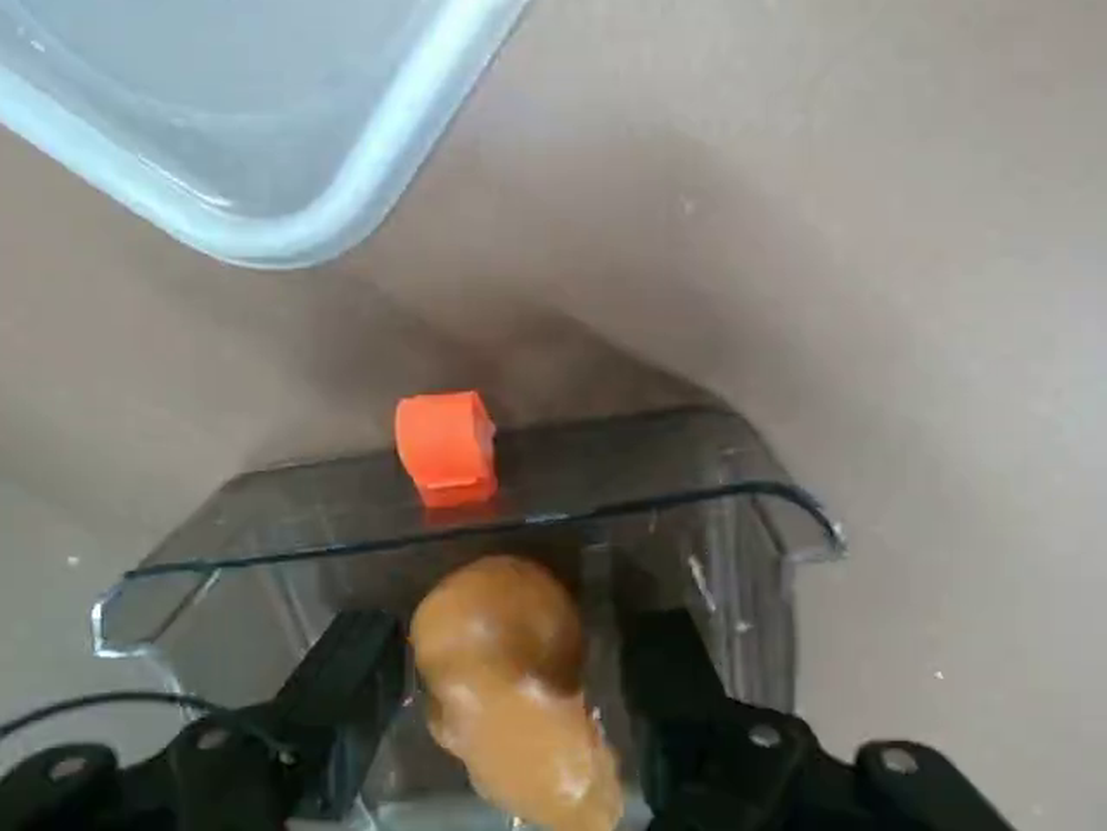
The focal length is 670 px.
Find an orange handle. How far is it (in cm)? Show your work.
Pixel: (445, 445)
Edges: (441, 393), (452, 506)
Span in the image = √((452 - 441)² + (506 - 393)²) = 114 px
True span ≈ 2.1 cm
Distance = focal length × true span / span in the image = 670 × 2.1 / 114 = 12.3 cm
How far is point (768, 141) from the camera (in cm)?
12.4
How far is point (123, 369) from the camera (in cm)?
14.6
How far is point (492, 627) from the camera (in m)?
0.127
